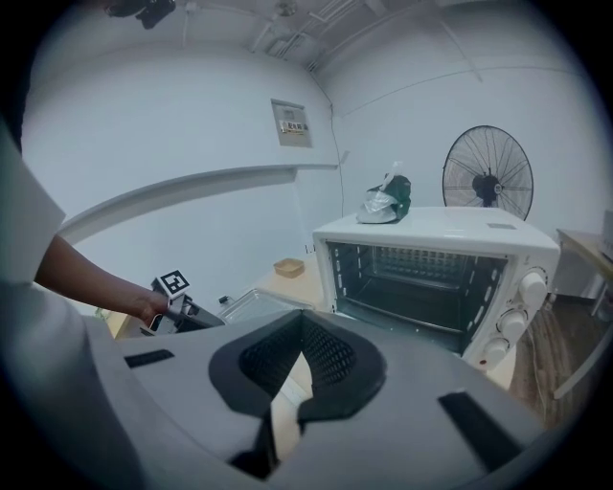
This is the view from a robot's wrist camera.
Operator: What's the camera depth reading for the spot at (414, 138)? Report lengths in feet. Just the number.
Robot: 3.4
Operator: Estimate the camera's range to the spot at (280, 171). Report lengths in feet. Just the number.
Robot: 4.8
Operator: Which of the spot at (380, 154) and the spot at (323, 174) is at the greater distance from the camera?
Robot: spot at (323, 174)
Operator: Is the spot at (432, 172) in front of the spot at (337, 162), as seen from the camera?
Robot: Yes.
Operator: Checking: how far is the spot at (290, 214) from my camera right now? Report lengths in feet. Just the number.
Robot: 5.2
